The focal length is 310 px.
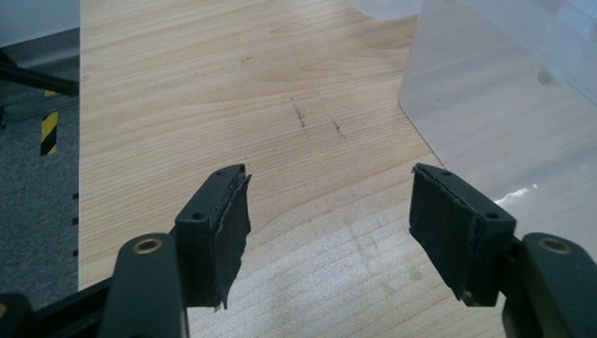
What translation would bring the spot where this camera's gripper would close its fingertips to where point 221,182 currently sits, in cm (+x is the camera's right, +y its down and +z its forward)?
(-3.2, -0.3, -2.5)

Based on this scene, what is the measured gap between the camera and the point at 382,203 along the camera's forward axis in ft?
0.580

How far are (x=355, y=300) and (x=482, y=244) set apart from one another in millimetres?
95

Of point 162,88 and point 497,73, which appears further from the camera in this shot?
point 162,88

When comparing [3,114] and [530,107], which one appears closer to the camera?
[530,107]

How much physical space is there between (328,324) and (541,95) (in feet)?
0.434

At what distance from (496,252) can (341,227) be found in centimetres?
10.4

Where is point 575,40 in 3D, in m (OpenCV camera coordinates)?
(0.086, -0.040, 0.094)

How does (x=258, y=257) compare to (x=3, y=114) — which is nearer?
(x=258, y=257)

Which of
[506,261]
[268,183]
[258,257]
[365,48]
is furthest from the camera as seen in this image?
[365,48]

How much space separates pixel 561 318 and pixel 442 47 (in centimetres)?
14.2

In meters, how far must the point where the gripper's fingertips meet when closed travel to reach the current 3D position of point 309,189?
0.071

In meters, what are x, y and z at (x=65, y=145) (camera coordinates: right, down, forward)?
(-0.743, -0.072, 0.963)

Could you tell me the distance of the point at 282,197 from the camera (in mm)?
182

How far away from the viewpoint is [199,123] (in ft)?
0.706

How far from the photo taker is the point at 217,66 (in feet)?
0.800

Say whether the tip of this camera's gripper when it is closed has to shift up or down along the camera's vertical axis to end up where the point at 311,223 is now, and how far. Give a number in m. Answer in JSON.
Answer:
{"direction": "down", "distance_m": 0.024}

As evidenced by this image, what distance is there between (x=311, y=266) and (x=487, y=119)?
113 mm

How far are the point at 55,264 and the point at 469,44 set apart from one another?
3.254ft

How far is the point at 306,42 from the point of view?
25.3cm

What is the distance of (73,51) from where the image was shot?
3.961 feet

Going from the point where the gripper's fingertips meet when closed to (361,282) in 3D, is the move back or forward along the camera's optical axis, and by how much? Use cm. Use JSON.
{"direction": "forward", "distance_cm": 4.2}

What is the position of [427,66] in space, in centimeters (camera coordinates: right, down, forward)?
(7.3, -5.8, 17.3)

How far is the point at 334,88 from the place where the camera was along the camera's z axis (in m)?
0.225

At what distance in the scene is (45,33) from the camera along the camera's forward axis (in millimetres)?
1149

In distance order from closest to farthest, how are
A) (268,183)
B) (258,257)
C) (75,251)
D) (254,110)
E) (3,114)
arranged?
1. (258,257)
2. (268,183)
3. (254,110)
4. (75,251)
5. (3,114)

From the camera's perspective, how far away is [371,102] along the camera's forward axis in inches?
8.51
